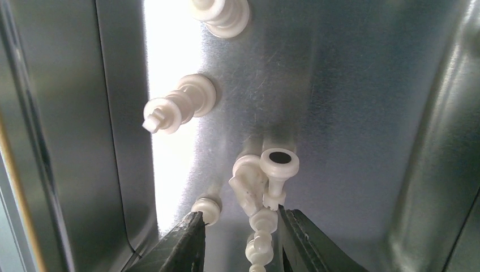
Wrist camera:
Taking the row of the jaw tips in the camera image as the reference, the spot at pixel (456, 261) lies below it.
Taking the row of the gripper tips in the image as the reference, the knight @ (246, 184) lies above it.
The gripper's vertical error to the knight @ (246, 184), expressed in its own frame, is 0.4 inches up.
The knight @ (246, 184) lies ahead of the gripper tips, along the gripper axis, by 0.5 inches.
